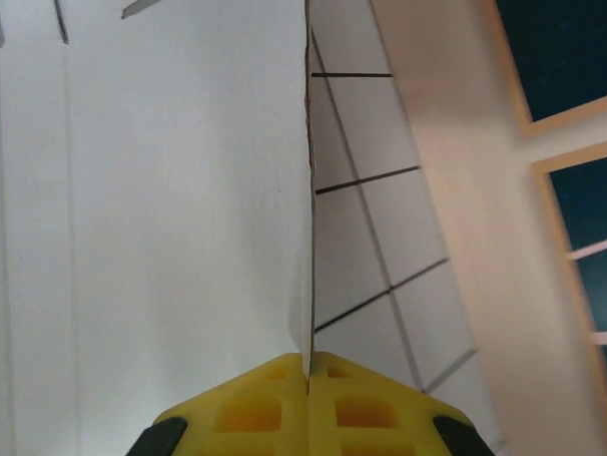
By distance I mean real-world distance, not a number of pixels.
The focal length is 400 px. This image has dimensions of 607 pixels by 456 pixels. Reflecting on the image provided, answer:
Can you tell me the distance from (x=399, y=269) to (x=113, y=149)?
0.255m

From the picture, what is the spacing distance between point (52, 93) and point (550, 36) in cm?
35.0

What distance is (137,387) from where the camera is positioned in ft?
0.720

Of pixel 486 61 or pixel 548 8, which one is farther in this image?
pixel 486 61

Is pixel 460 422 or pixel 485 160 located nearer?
pixel 460 422

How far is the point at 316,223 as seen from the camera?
31.4 centimetres

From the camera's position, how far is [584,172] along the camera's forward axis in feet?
1.014

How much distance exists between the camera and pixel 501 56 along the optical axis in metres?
0.333

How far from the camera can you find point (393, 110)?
40.2 cm

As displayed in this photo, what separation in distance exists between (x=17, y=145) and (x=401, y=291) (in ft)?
0.995

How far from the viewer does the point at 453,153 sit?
1.262 feet

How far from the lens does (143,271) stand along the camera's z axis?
23.4cm

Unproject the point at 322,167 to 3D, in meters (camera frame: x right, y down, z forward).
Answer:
(0.015, -0.050, 0.328)

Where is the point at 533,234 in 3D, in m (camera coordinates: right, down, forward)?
(0.201, 0.005, 0.347)

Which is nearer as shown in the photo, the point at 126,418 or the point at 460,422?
the point at 460,422

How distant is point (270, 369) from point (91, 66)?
229 mm

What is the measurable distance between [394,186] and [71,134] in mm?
271

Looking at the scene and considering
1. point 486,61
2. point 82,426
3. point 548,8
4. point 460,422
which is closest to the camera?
point 460,422

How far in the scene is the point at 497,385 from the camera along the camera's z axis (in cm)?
40.6

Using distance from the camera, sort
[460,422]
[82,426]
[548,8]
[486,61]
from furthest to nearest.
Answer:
[486,61] → [548,8] → [82,426] → [460,422]

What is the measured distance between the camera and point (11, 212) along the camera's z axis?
0.662 feet

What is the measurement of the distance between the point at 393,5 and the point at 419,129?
0.413 feet

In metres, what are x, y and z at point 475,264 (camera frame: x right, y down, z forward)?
(0.170, 0.036, 0.394)
